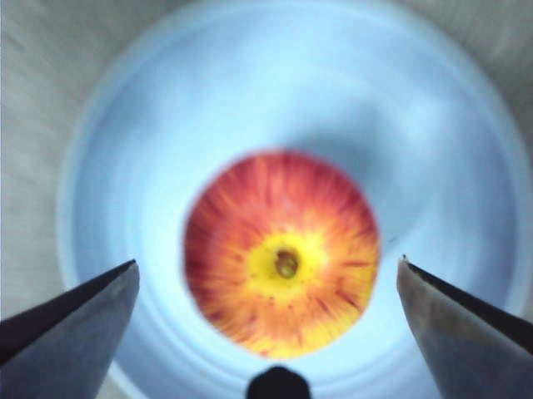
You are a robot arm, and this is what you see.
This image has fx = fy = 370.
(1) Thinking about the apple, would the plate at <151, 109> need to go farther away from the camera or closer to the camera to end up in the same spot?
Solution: closer
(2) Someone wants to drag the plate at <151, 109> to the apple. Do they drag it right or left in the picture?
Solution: right
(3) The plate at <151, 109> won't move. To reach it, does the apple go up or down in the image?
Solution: up
